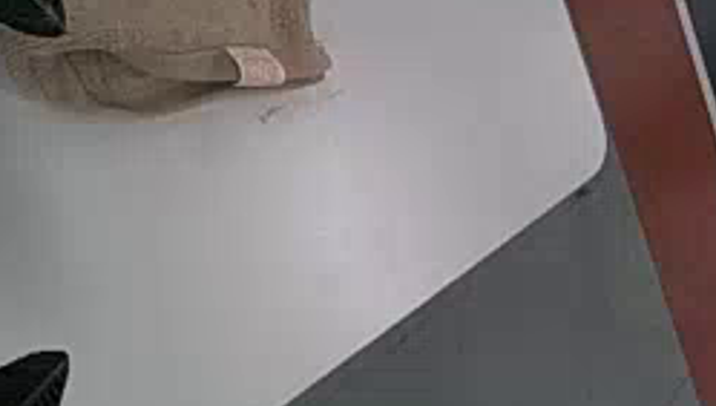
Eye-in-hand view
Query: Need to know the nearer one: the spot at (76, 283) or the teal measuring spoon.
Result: I don't see a teal measuring spoon.
Query: Estimate, in the real 3D scene, the distance from the spot at (119, 139) to the spot at (553, 355). No need to be exact.
Result: 171 cm
Query: Point to the small pale label, then give the depth in cm.
Result: (257, 67), 30 cm
